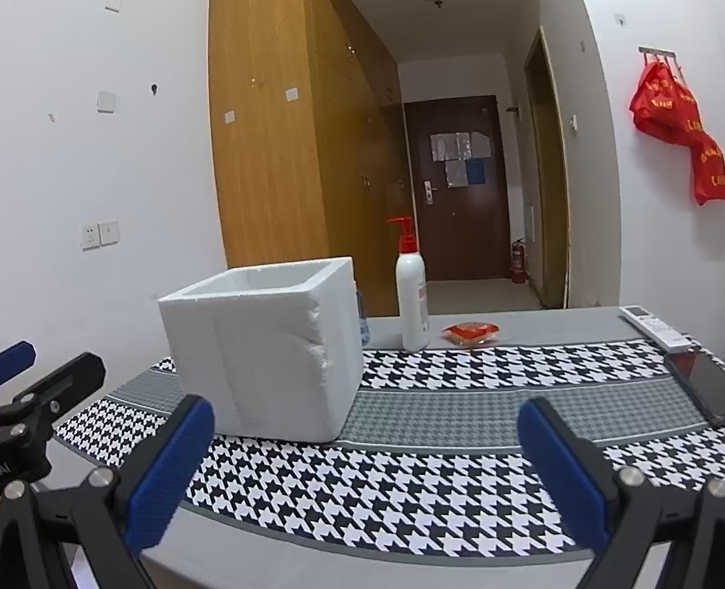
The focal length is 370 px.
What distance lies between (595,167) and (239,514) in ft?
5.816

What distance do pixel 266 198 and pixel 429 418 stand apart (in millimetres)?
1517

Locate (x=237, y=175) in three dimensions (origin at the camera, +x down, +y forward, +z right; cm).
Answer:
(-59.4, 167.4, -62.2)

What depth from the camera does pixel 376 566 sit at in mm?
197

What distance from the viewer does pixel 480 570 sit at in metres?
0.179

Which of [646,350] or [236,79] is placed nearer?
[646,350]

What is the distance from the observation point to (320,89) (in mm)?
1560

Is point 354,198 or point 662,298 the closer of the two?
point 662,298

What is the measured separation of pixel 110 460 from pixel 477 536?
1.275 feet

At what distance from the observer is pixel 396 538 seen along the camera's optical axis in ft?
0.725

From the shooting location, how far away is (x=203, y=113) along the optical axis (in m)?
1.567

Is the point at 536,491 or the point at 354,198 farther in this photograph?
the point at 354,198

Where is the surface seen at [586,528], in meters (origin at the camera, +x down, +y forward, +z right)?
(0.055, 0.060, 0.052)

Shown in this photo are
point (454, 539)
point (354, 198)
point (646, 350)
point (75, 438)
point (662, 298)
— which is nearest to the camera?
point (454, 539)

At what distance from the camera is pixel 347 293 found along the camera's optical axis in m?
0.417

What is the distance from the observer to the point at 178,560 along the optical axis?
0.643ft

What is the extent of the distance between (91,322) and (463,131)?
375.9cm

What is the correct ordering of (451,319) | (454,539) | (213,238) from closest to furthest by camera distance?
(454,539) < (451,319) < (213,238)

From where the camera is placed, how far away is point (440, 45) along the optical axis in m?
3.058

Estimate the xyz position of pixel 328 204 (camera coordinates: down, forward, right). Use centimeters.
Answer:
(-41.4, 164.7, -15.7)

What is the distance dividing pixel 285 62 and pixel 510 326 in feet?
5.149

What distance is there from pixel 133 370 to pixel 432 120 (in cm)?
366.8

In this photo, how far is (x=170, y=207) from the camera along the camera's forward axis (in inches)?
55.98
